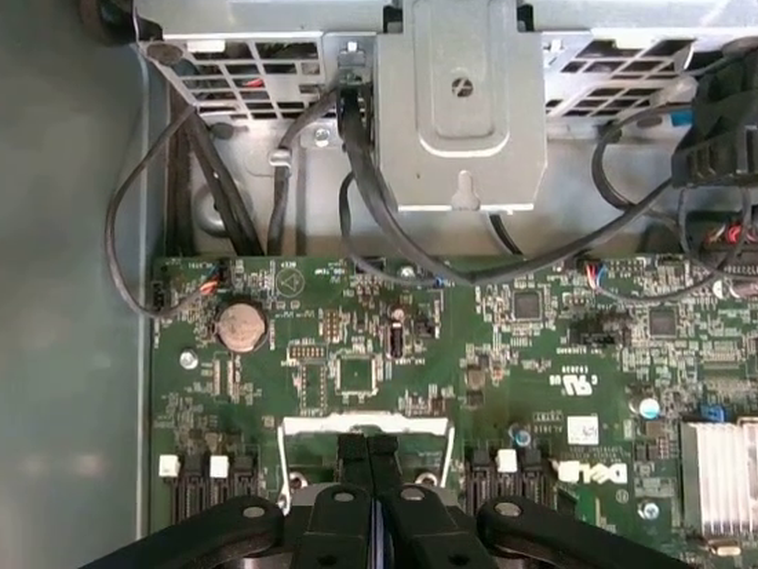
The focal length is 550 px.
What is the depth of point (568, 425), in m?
0.23
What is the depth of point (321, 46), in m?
0.17
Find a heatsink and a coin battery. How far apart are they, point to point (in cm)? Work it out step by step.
Heatsink: pixel (729, 473), depth ~ 21.9 cm
Coin battery: pixel (241, 323), depth ~ 23.1 cm
Gap in the image plane ~ 20.8 cm
Depth gap = 23.1 - 21.9 = 1.2 cm
Straight-line distance = sqrt(gap in the image plane**2 + depth gap**2) = sqrt(20.8**2 + 1.2**2) = 20.8 cm
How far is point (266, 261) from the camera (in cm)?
23.9
